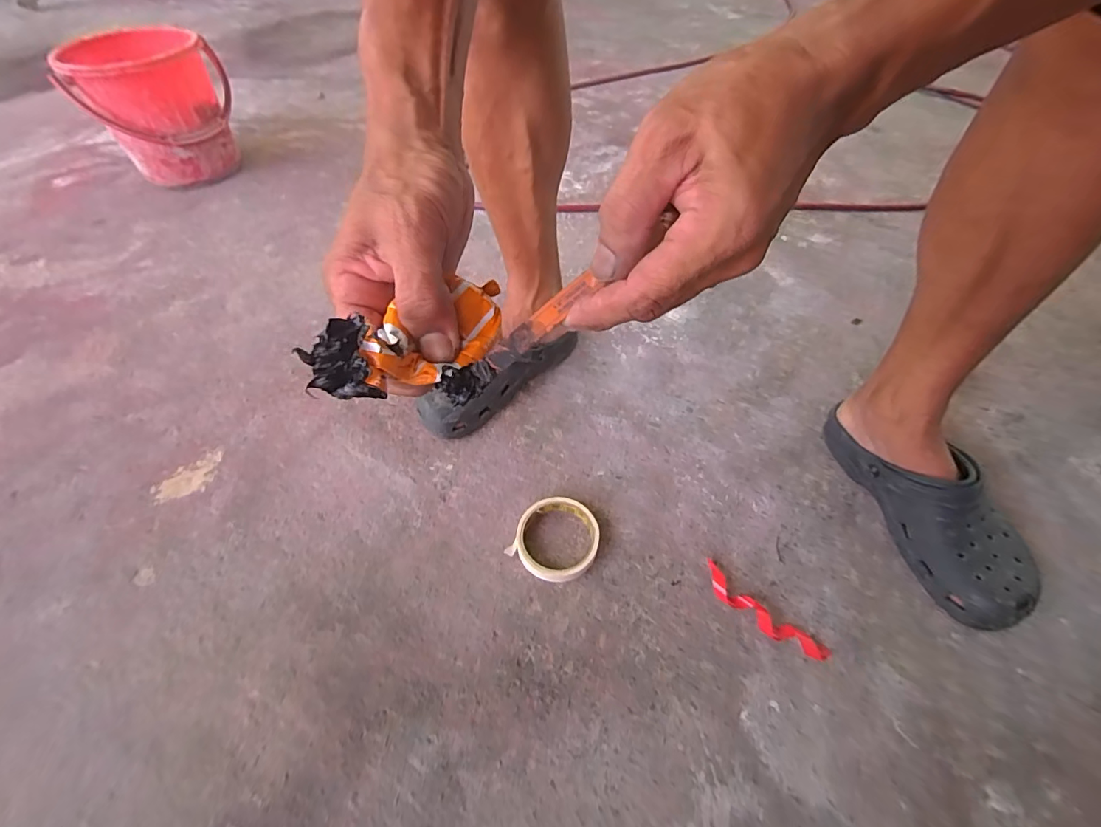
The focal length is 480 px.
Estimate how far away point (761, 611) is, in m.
0.476
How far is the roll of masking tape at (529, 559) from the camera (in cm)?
53.0
